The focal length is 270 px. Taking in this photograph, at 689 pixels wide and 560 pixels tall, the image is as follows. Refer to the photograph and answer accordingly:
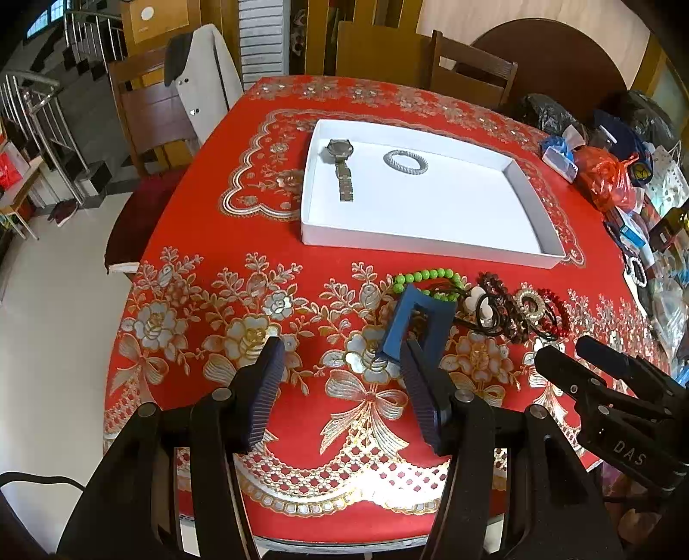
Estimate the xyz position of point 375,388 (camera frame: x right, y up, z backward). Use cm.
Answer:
(2.8, -8.6, -20.2)

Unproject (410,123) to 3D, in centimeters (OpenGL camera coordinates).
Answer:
(12.9, 29.4, -42.0)

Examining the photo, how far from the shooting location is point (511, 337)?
232mm

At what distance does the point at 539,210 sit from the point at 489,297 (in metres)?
0.201

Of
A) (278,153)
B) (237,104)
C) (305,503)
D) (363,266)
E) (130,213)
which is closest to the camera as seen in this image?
(305,503)

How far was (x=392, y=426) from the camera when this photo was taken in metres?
0.188

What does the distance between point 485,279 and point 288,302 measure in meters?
0.208

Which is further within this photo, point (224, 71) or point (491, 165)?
point (224, 71)

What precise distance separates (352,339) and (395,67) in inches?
41.53

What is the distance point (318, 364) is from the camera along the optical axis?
208mm

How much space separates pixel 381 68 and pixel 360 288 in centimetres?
100.4

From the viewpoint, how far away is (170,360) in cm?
19.2

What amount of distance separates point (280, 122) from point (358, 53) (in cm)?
72.2

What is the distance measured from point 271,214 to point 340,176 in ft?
0.330

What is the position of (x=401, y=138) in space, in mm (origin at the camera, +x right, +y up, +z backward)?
(92, 216, -353)

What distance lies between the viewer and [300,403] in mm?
191

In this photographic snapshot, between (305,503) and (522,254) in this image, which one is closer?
(305,503)

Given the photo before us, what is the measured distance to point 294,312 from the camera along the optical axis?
0.746ft

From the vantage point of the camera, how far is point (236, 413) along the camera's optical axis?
72 mm

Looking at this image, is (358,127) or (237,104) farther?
(237,104)

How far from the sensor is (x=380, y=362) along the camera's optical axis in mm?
213

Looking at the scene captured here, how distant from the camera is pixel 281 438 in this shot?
0.176 m

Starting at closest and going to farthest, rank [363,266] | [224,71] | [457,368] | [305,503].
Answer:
[305,503] → [457,368] → [363,266] → [224,71]
